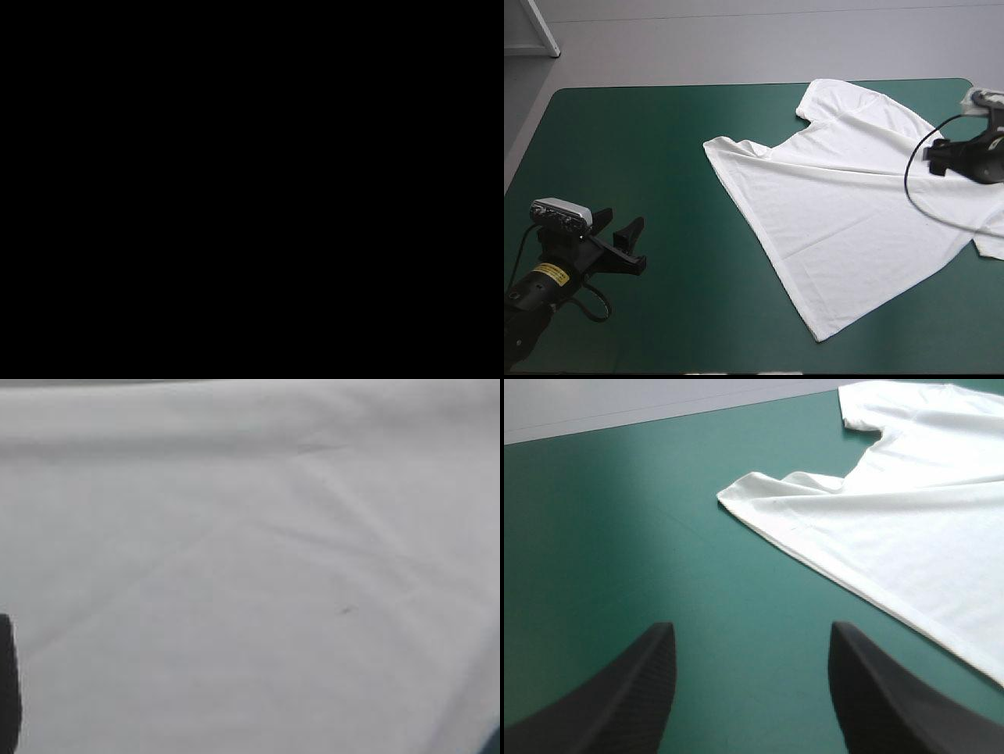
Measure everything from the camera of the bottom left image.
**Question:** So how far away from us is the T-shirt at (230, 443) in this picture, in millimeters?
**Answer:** Around 345 millimeters.

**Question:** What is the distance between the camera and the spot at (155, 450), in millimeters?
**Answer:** Looks like 343 millimeters.

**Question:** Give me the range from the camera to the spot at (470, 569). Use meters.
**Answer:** The depth is 0.34 meters.

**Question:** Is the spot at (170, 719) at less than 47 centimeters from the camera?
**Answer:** Yes

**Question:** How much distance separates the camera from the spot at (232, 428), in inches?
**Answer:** 14 inches, roughly.

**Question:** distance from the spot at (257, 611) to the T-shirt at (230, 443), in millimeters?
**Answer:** The distance is about 78 millimeters.

